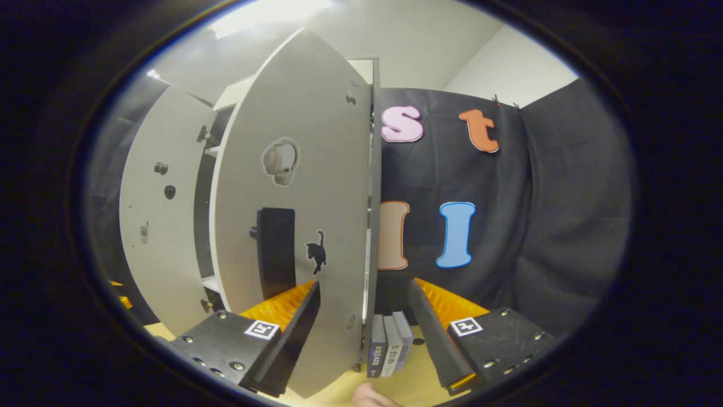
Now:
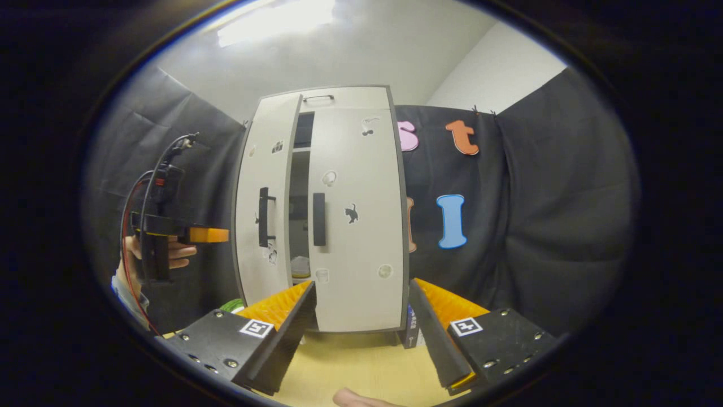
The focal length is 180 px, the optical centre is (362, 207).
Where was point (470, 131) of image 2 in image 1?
[489, 123]
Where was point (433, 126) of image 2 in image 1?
[443, 114]
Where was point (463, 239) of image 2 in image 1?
[467, 258]
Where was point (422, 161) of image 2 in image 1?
[426, 157]
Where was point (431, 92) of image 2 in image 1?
[449, 79]
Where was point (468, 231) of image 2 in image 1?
[474, 248]
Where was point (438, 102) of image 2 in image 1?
[454, 88]
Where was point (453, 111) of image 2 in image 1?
[469, 99]
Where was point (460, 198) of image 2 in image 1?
[469, 206]
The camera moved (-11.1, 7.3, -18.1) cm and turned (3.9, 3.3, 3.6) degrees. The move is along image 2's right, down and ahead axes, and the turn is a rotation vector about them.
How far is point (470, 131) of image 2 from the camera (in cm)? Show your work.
Same point in image 1: (489, 123)
Lens distortion: too large to triangulate
Estimated depth ~ 90.8 cm
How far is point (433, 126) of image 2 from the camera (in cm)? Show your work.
Same point in image 1: (443, 114)
Lens distortion: too large to triangulate
Estimated depth ~ 94.3 cm
